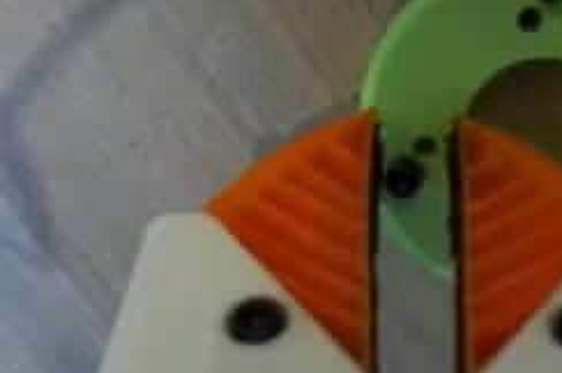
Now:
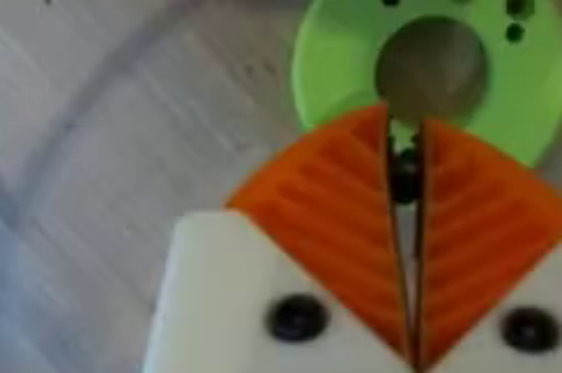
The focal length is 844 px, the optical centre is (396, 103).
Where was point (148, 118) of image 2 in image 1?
[228, 143]
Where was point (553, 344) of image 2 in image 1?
on the gripper
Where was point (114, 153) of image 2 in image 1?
[182, 180]
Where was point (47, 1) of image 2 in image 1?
out of view
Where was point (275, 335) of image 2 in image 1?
on the gripper
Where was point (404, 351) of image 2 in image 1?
on the gripper
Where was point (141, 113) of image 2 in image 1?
[220, 137]
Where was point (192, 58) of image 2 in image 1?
[290, 76]
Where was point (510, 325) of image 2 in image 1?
on the gripper
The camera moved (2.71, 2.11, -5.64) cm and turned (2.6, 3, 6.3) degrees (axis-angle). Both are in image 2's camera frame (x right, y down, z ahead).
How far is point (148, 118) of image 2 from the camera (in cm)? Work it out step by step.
Same point in image 1: (228, 143)
Lens distortion: small
Without the rotation = (228, 143) rotated by (-2.6, -3, -6.3) degrees = (189, 203)
Disparity in y = 203 − 118 = 85 px
Pixels from centre = 203 − 103 = 100 px
Depth = (focal length × move down − pixels from centre × move ahead) / disparity = (844 × 2.11 − 100 × (-5.64)) / 85 = (1780.84 − (-564)) / 85 = 2344.84 / 85 = 27.6 cm
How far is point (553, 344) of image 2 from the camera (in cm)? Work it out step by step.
Same point in image 1: it moves with the camera, so can't triangulate
Estimated depth ≈ 14.3 cm
